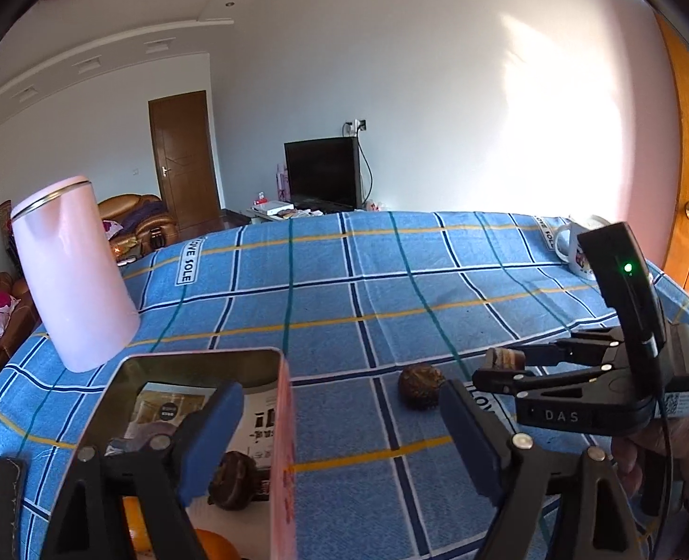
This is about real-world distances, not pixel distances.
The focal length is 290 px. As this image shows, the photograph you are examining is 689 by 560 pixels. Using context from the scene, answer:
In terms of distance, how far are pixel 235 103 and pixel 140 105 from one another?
1.53 meters

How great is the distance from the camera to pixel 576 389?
109 mm

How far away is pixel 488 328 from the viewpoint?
276 mm

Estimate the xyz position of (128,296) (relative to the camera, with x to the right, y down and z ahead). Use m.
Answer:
(-0.286, 0.015, 0.303)

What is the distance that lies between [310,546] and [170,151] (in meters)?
4.49

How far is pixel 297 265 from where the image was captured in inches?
15.09

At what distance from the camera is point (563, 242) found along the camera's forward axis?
41.1 centimetres

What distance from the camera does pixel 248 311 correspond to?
324 millimetres

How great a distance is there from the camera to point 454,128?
1.16 m

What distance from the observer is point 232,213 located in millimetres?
4010

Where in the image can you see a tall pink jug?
(75, 276)

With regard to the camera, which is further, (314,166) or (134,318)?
(314,166)

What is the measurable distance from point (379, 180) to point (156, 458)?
1.76 metres

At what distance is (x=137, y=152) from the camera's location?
2.90 m

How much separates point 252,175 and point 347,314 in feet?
10.38

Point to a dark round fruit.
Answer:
(235, 483)

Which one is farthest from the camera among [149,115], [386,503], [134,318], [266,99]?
[149,115]

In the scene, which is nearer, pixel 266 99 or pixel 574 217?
pixel 574 217

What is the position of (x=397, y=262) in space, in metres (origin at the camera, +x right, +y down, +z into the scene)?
(0.073, -0.024, 0.389)

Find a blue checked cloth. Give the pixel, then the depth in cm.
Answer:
(348, 290), 35.2 cm
